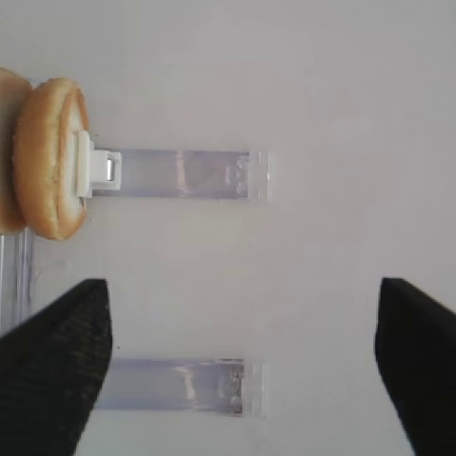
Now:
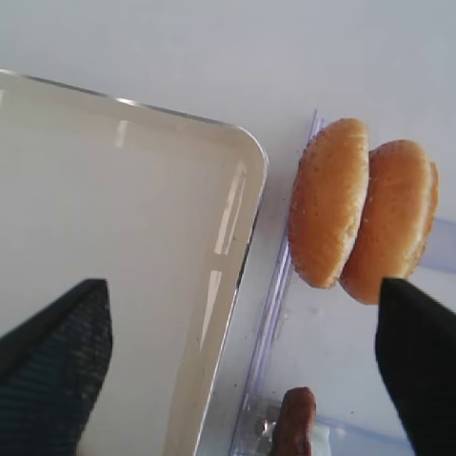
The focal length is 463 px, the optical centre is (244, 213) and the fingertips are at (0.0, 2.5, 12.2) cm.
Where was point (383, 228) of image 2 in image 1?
[20, 162]
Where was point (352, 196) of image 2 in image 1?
out of view
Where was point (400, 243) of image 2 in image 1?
[34, 171]
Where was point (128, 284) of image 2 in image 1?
out of view
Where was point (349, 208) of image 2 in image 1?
out of view
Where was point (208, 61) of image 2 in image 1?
out of view
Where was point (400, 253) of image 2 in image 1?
[37, 181]
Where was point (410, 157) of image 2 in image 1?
[43, 92]
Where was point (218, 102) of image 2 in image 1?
out of view
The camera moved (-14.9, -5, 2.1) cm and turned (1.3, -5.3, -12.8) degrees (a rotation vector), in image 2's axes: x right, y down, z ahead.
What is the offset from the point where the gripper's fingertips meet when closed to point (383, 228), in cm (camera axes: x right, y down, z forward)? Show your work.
Same point in image 1: (20, 162)
Lens distortion: small
Without the rotation = (20, 162) rotated by (-1.3, 5.3, 12.8) degrees = (86, 133)
Shift in x = 86 - 383 = -297 px
Pixels from centre = 86 - 244 = -158 px
Depth = (focal length * move right - pixels from centre * move ahead) / shift = (463 * (-14.9) - (-158) * 2.1) / (-297) = (-6898.7 - (-331.8)) / (-297) = -6566.9 / (-297) = 22.1 cm
Right of the camera = (x - centre x) * depth / focal length = (383 - 244) * 22.1 / 463 = 6.6 cm
Down from the camera = (y - centre y) * depth / focal length = (228 - 213) * 22.1 / 463 = 0.7 cm
Offset = (right, down, depth) - fingertips = (6.6, 0.7, 22.1) - (0.0, 2.5, 12.2) = (6.6, -1.8, 9.9) cm
Is that point where the fingertips would close? no
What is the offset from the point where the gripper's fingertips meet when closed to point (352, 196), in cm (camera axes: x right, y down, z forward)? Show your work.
Same point in image 1: out of view, so can't triangulate
Depth ~ 20.8 cm
Right of the camera = (x - centre x) * depth / focal length = (352 - 244) * 20.8 / 463 = 4.9 cm
Down from the camera = (y - centre y) * depth / focal length = (196 - 213) * 20.8 / 463 = -0.8 cm
Offset = (right, down, depth) - fingertips = (4.9, -0.8, 20.8) - (0.0, 2.5, 12.2) = (4.9, -3.3, 8.6) cm
Is that point where the fingertips would close? no
